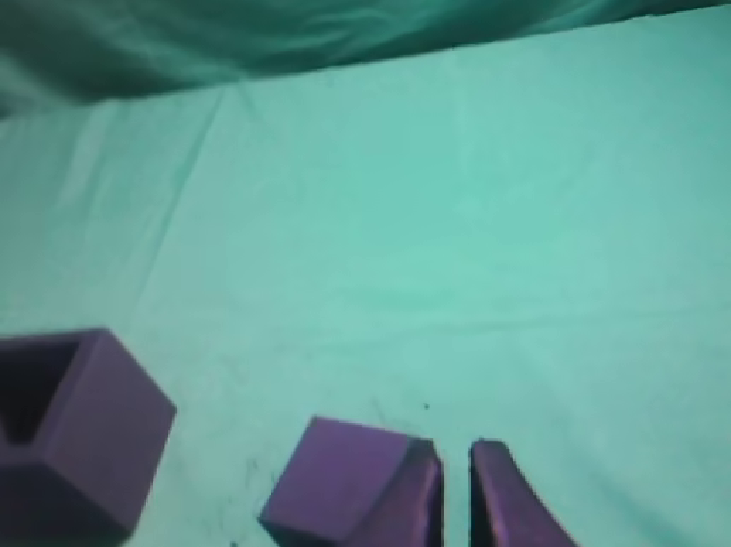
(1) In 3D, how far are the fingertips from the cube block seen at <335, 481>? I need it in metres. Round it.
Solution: 0.20 metres
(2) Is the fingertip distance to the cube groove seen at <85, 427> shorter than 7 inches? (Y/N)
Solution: N
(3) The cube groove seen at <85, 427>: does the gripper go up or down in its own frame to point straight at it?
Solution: down
